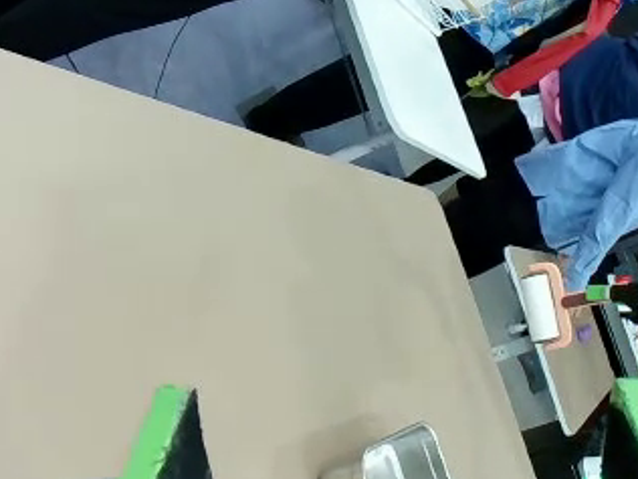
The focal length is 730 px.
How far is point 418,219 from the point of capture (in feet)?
3.781

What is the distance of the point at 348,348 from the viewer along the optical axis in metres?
0.791

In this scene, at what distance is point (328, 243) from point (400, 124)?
0.496 m

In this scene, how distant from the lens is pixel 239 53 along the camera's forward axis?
2707 millimetres

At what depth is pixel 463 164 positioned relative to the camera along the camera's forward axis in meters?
1.537

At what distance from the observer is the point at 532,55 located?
203.6cm

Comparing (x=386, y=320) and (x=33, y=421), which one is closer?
(x=33, y=421)

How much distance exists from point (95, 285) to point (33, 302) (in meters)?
0.061

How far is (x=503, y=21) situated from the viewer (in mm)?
1941

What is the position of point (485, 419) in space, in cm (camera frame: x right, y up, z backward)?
(24.6, -27.3, -106.4)

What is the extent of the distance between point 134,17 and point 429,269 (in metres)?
0.635

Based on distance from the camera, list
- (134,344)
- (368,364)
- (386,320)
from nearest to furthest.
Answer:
1. (134,344)
2. (368,364)
3. (386,320)

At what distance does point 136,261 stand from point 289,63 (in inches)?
104.08

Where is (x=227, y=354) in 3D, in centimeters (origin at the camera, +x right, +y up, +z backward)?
(-7.8, -9.7, -61.0)

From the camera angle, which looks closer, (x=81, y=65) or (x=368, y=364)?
(x=368, y=364)

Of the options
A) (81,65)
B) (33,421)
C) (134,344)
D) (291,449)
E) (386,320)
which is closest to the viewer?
(33,421)

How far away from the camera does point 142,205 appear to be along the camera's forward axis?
58.5 cm

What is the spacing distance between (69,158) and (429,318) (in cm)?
62.4

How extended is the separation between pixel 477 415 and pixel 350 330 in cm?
33.6

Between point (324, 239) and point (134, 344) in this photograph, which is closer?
point (134, 344)

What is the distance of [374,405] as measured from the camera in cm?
78.9

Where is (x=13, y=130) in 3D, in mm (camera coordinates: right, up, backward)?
(-218, 74, -486)

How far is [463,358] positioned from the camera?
1.078 metres
